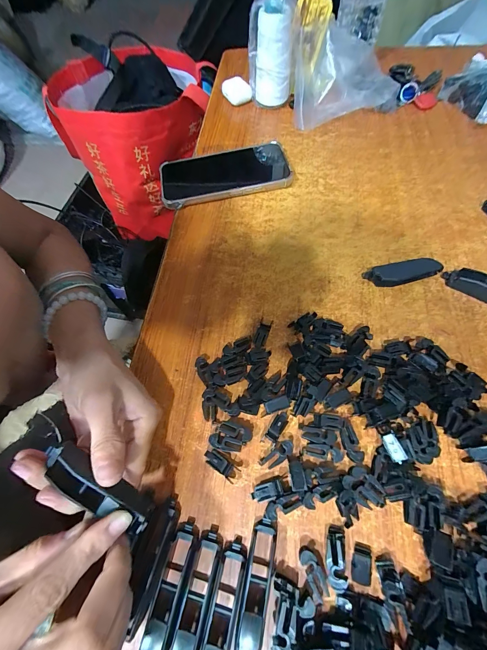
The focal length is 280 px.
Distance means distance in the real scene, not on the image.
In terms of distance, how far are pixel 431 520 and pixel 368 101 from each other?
52.6 centimetres

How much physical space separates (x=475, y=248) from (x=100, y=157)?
629mm

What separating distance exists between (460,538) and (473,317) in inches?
7.33

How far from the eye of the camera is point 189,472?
0.220m

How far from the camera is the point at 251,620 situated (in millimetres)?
174

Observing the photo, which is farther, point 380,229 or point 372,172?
point 372,172

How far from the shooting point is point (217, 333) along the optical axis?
10.75 inches

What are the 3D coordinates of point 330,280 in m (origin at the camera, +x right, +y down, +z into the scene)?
(0.093, -0.047, 0.294)

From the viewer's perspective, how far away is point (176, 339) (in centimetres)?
27.2

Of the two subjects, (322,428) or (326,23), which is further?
(326,23)

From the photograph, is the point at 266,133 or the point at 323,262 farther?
the point at 266,133

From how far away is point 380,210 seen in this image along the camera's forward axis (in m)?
0.334

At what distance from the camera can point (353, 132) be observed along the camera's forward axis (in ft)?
1.316

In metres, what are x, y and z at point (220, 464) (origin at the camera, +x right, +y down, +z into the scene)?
(-0.018, 0.107, 0.212)

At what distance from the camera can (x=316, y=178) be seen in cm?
36.4

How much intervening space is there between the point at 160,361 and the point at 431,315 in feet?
0.874

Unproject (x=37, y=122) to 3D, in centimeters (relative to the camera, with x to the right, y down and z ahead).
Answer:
(-103.7, -101.5, 139.3)

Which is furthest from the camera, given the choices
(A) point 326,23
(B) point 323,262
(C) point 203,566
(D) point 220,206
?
(A) point 326,23

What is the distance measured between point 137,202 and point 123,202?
0.032 metres

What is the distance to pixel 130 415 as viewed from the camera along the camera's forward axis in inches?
7.85

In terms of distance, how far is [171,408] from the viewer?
241 millimetres

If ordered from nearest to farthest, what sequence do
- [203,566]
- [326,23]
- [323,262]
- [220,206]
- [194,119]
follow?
[203,566] < [323,262] < [220,206] < [326,23] < [194,119]

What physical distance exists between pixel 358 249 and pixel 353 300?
0.227ft
